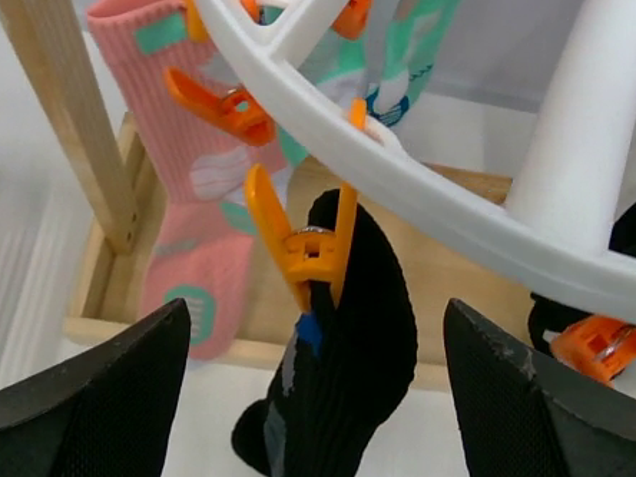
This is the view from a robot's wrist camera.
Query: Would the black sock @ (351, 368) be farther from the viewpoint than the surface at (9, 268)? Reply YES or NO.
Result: NO
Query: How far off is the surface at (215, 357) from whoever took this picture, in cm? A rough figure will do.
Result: 52
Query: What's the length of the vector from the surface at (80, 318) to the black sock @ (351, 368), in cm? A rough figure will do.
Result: 36
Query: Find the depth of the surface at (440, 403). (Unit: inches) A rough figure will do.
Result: 23
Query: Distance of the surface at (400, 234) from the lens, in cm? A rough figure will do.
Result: 64
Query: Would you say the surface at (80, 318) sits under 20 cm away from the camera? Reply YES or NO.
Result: NO
